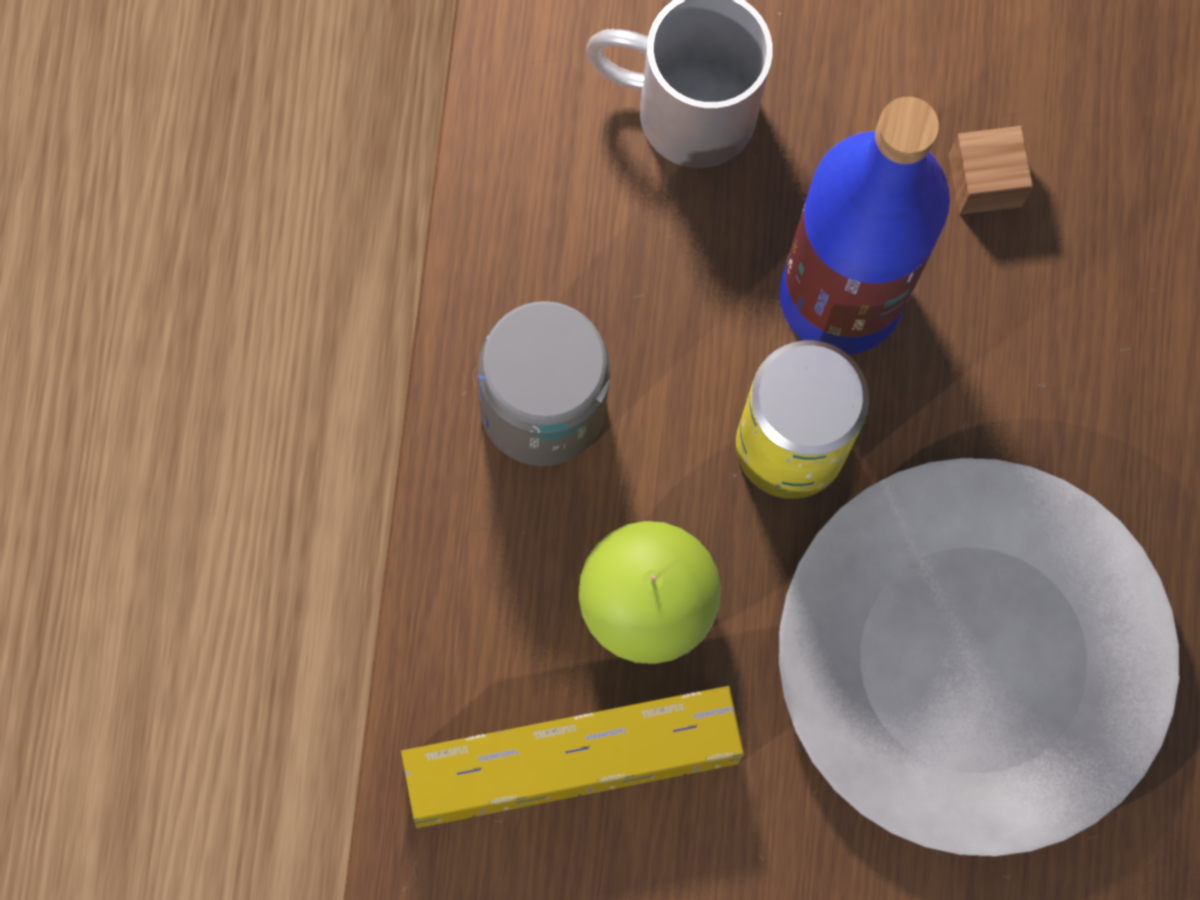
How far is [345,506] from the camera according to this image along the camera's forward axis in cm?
253.8

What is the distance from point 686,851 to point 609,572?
172 mm

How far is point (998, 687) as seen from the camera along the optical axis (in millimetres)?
1685

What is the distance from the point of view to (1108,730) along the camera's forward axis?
167.4 cm

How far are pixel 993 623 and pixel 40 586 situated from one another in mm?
1092

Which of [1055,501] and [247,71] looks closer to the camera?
[1055,501]

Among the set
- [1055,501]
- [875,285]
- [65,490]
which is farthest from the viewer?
[65,490]

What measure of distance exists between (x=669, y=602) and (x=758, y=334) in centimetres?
20.2

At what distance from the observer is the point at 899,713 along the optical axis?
5.512ft

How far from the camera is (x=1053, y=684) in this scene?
5.534ft

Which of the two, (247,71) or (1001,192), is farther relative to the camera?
(247,71)

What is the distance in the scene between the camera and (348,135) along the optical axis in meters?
2.618

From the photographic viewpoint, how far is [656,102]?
169.1 cm

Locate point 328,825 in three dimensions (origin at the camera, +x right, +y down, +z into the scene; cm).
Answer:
(-23.4, 32.3, 247.2)

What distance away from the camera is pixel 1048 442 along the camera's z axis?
1725 mm

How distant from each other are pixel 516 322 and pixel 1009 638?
34.9cm

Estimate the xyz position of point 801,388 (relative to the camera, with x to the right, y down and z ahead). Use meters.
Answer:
(0.112, -0.034, 1.602)
